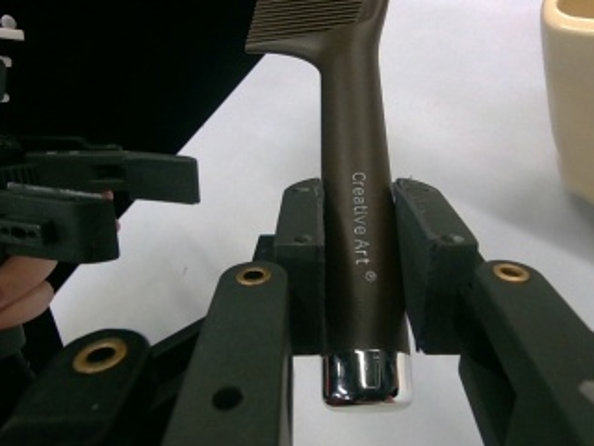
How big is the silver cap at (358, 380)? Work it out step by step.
Real size ~ 1.7 cm
Opposite edges: (323, 380), (411, 380)
Apparent size = 411 - 323 = 88 px
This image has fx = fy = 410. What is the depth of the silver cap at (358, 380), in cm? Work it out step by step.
Distance from the camera = focal length * real size / apparent size = 410 * 1.7 / 88 = 7.9 cm
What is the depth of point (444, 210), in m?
0.081
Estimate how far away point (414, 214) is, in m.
0.079
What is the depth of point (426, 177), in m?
0.267
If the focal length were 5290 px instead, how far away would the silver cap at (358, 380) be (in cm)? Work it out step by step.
Distance from the camera = focal length * real size / apparent size = 5290 * 1.7 / 88 = 102.2 cm
